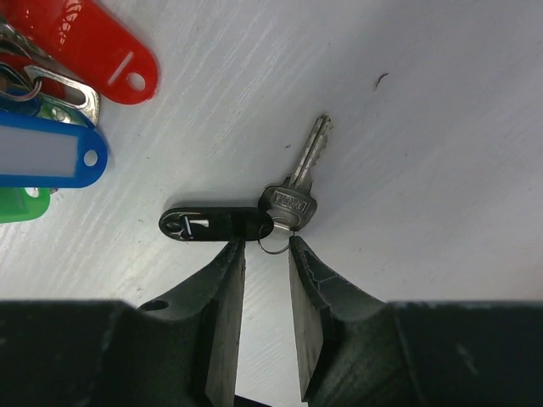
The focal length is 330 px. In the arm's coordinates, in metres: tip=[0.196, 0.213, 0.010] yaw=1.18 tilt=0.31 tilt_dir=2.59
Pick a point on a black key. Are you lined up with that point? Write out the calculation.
Black key: pixel (181, 224)
Where the gripper would land: (267, 236)
Offset right in the image ≈ -0.036 m
Offset up in the image ≈ 0.012 m
Image right, in the arm's axes = (cos(yaw), sin(yaw)) = (cos(1.18), sin(1.18)) = (0.381, 0.925)
Image up, in the arm's axes = (-sin(yaw), cos(yaw)) = (-0.925, 0.381)
Move = offset right × image right + offset up × image up = -0.036 × (0.381, 0.925) + 0.012 × (-0.925, 0.381) = (-0.025, -0.029) m
Target = tip + move = (0.196, 0.213) + (-0.025, -0.029) = (0.171, 0.184) m
Distance to move = √((-0.025)² + (-0.029)²) = 0.038 m
Lined up (within 0.02 m)? 0.038 ≥ 0.02, so no
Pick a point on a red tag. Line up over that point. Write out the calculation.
Red tag: pixel (76, 31)
Where the gripper would land: (267, 236)
Offset right in the image ≈ -0.057 m
Offset up in the image ≈ 0.086 m
Image right, in the arm's axes = (cos(yaw), sin(yaw)) = (cos(1.18), sin(1.18)) = (0.381, 0.925)
Image up, in the arm's axes = (-sin(yaw), cos(yaw)) = (-0.925, 0.381)
Move = offset right × image right + offset up × image up = -0.057 × (0.381, 0.925) + 0.086 × (-0.925, 0.381) = (-0.101, -0.020) m
Target = tip + move = (0.196, 0.213) + (-0.101, -0.020) = (0.095, 0.193) m
Distance to move = √((-0.101)² + (-0.020)²) = 0.103 m
Lined up already (within 0.02 m)? 0.103 ≥ 0.02, so no
